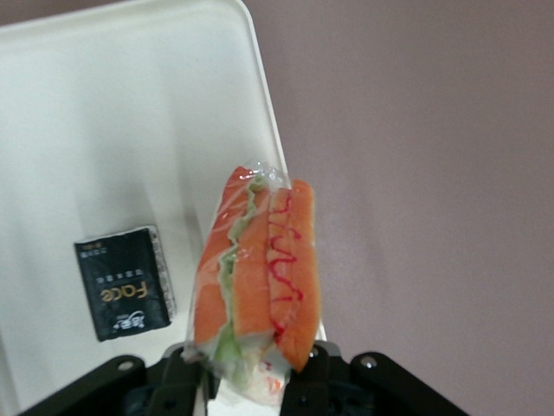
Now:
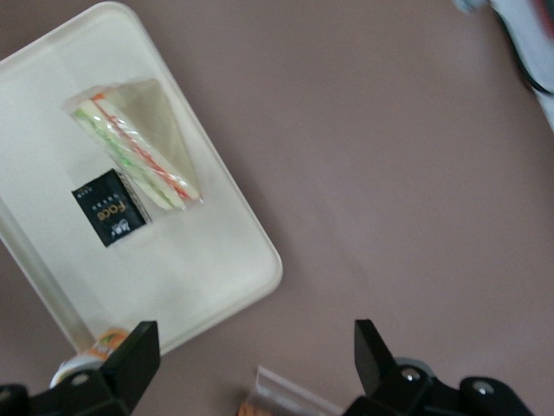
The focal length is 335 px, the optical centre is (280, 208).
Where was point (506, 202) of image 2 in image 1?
out of view
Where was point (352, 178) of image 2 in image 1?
[472, 335]
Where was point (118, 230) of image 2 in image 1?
[125, 324]
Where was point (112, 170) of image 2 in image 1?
[146, 230]
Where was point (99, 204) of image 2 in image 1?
[109, 278]
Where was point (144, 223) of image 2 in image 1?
[166, 321]
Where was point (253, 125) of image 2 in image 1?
[362, 222]
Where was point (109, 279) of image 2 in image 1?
hidden
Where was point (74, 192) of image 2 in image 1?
[77, 246]
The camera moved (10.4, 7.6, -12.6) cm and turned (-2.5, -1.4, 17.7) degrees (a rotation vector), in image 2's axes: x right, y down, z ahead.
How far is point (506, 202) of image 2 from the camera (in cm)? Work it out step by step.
In image 1: out of view, so can't triangulate
Depth ~ 41.0 cm
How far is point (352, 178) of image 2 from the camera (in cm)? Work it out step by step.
In image 1: (472, 335)
Lens distortion: small
Corrected for the turn = (472, 335) rotated by (2.5, 1.4, -17.7) degrees = (508, 255)
Disparity in x = 508 - 352 = 156 px
Pixels from centre = 508 - 280 = 228 px
Depth = (focal length * move right - pixels from centre * move ahead) / disparity = (335 * 10.4 - 228 * (-12.6)) / 156 = (3484 - (-2872.8)) / 156 = 6356.8 / 156 = 40.7 cm
